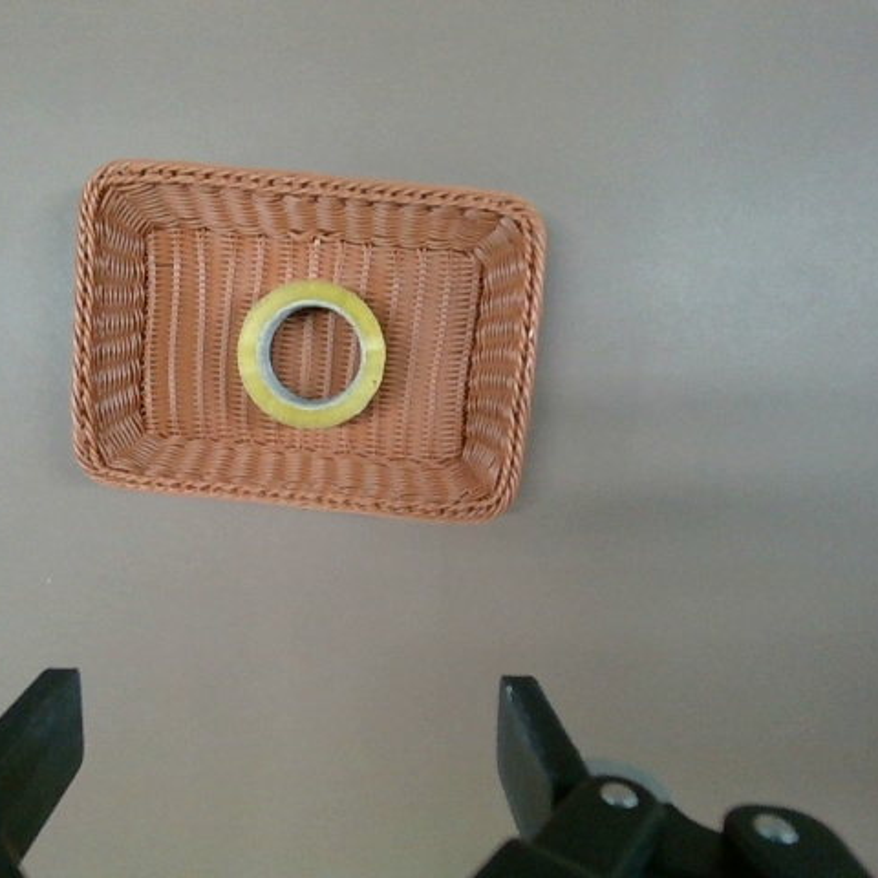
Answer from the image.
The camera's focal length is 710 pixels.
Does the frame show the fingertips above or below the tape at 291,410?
below

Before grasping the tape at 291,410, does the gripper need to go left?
yep

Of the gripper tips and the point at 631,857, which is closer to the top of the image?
the gripper tips

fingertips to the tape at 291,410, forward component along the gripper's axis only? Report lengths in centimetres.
40.4 centimetres

